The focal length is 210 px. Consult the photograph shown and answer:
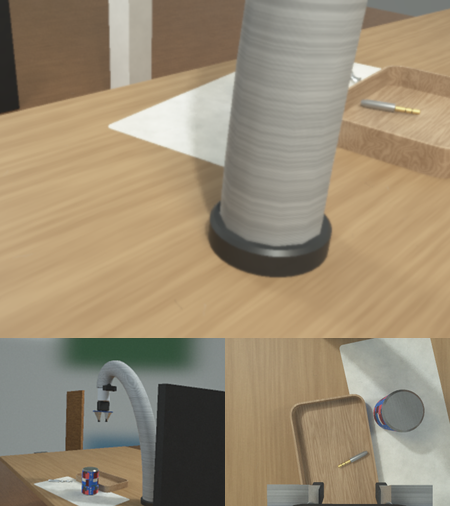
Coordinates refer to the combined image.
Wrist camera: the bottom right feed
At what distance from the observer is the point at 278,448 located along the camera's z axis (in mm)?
465

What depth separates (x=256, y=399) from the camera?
0.467 metres

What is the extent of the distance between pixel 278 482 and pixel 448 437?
0.388 metres

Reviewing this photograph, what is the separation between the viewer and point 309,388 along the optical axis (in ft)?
1.517

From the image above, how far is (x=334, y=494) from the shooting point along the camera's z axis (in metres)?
0.458

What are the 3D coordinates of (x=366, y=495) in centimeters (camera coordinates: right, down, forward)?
(6.4, 16.1, 45.5)

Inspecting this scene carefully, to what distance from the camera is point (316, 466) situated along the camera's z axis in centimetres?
45.9

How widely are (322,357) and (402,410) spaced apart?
0.222 metres

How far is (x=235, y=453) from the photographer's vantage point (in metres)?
0.468

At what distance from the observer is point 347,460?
1.498ft

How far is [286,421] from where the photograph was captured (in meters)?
0.464

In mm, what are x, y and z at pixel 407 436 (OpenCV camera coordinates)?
(154, 32, 455)

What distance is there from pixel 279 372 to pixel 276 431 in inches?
5.15
